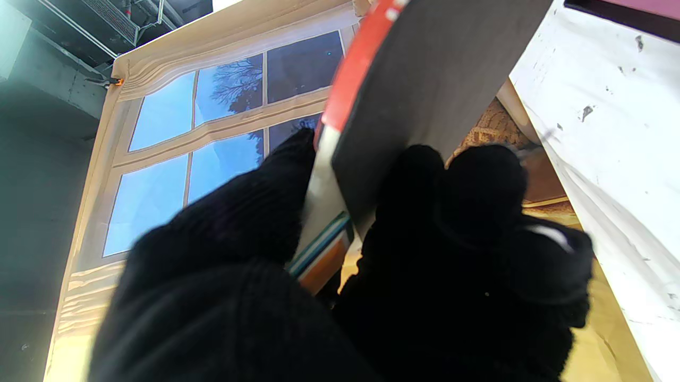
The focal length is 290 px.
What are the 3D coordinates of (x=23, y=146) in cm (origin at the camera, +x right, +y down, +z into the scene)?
(-238.8, -35.7, 215.0)

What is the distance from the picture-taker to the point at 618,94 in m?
0.25

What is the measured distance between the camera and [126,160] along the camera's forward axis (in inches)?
30.17

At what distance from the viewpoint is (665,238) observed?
244 millimetres

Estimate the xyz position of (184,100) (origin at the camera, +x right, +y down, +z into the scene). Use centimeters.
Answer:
(-43.8, -26.7, 82.3)

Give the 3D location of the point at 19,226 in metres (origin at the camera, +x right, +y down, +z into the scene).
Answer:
(-2.276, 0.231, 2.027)

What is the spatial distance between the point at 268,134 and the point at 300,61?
0.24 m

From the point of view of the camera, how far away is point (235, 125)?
2.374ft

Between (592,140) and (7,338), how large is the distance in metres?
3.02

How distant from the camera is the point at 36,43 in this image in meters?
2.13

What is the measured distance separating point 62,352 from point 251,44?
0.87 metres

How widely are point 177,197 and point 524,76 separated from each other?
70.1 cm

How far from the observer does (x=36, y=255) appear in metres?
2.08

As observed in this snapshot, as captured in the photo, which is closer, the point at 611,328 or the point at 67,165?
the point at 611,328

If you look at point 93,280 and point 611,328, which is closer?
point 611,328

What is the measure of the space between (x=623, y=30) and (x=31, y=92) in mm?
3150

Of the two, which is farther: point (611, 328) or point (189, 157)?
point (189, 157)

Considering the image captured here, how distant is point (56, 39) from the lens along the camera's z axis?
86.50 inches

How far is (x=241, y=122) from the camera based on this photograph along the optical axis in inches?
28.51

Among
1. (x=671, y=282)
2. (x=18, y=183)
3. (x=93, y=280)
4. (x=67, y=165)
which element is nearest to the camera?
(x=671, y=282)

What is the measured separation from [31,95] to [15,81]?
145mm

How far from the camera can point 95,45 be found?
2.37m

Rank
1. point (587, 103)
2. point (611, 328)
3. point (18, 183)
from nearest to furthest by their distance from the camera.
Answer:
point (587, 103) → point (611, 328) → point (18, 183)
